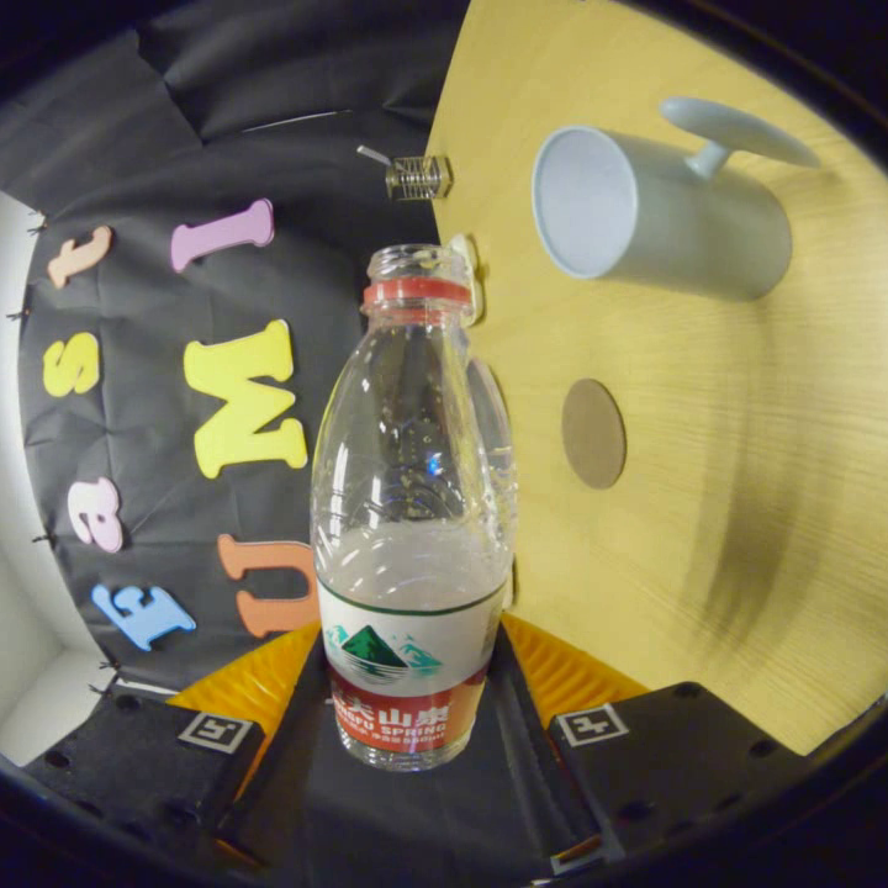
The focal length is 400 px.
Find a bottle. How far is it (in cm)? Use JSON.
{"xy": [411, 497], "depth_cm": 9.5}
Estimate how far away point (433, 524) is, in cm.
9.6
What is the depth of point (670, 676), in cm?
23.3
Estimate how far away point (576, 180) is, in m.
0.117
